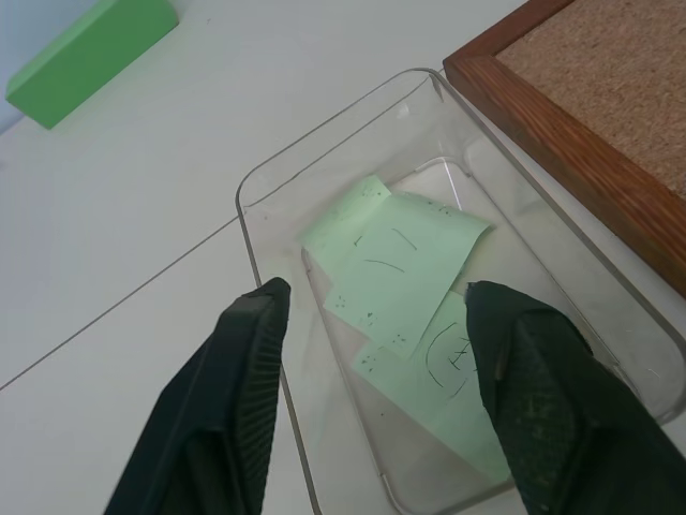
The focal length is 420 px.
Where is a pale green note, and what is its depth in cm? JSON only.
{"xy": [332, 236], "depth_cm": 21.3}
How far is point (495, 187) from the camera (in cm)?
18.6
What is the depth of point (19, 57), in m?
0.47
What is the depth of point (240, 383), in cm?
6.4
